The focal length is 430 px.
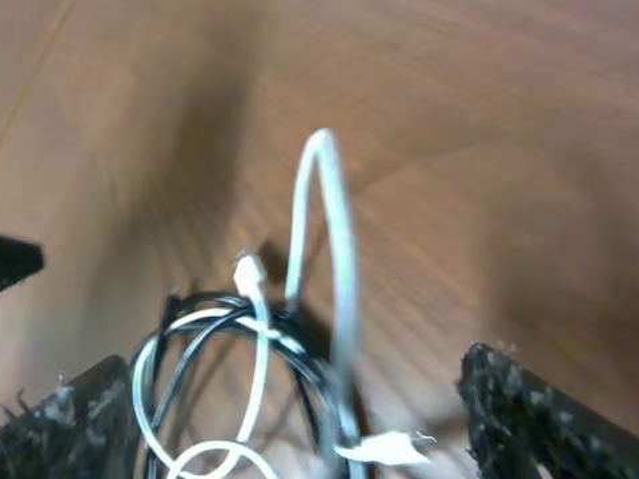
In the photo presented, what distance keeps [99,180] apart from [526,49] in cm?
34.0

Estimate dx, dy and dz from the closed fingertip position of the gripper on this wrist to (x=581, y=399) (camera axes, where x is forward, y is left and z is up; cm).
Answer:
(3.0, -8.0, -1.0)

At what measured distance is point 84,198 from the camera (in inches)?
14.85

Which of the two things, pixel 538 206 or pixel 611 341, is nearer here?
pixel 611 341

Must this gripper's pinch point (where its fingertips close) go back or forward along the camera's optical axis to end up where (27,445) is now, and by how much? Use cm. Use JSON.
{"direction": "back", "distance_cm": 3.7}

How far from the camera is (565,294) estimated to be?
13.4 cm

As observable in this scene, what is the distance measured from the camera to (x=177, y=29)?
355 millimetres

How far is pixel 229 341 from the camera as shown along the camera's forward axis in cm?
21.3

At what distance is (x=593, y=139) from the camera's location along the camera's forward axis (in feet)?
0.463

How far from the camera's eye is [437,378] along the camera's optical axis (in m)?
0.149

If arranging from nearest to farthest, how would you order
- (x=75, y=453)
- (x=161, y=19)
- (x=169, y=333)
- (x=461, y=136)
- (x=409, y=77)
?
(x=75, y=453), (x=461, y=136), (x=409, y=77), (x=169, y=333), (x=161, y=19)

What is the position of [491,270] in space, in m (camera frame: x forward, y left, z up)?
(0.148, -0.057, -0.010)

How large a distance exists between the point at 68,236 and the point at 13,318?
11.3 cm

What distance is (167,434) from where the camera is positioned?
0.221 m

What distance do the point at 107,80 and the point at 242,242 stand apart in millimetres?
314

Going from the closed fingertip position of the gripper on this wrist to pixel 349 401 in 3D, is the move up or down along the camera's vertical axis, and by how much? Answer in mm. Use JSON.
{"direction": "down", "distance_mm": 27}

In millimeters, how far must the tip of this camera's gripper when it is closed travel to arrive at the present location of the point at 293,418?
92

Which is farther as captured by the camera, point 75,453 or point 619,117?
point 619,117

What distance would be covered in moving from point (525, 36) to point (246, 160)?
0.146 meters

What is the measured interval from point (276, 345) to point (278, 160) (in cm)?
9.8

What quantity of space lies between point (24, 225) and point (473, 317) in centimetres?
49.6

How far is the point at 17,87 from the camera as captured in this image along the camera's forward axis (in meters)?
0.650

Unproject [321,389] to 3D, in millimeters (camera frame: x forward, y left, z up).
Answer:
(170, 0, -59)

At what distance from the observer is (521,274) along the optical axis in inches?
5.61

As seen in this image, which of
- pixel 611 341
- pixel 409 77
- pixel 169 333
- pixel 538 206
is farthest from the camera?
pixel 169 333

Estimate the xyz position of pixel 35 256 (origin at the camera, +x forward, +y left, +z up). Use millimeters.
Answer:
(230, 160, -9)

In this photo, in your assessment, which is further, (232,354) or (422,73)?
(232,354)
